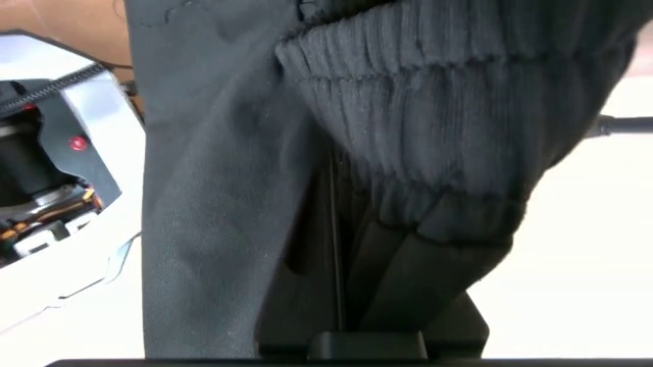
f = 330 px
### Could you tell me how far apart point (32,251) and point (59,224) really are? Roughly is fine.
3 inches.

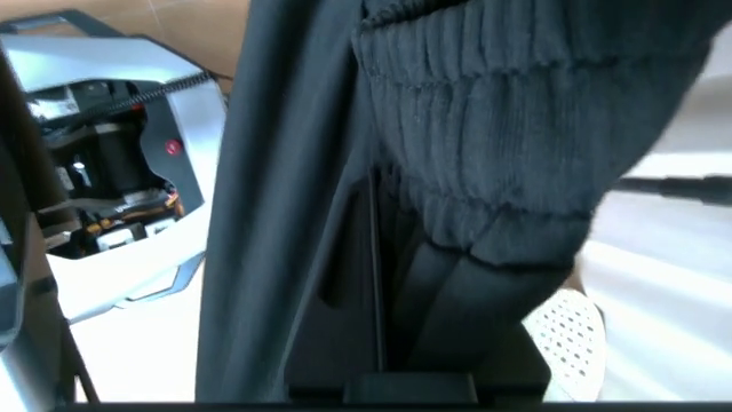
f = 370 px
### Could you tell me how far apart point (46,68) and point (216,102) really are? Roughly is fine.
12 inches.

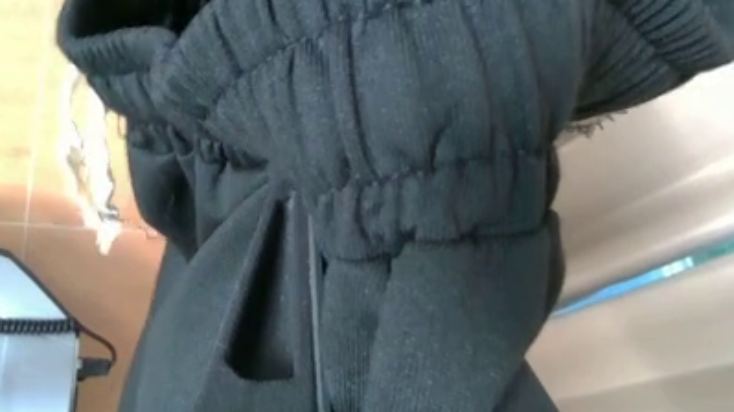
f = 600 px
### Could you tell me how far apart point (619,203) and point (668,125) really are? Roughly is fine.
5 inches.

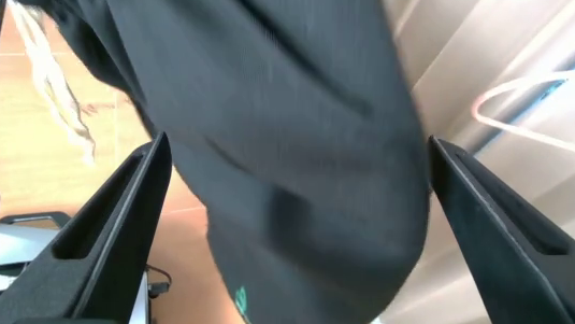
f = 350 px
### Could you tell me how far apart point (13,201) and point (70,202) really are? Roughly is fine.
7 inches.

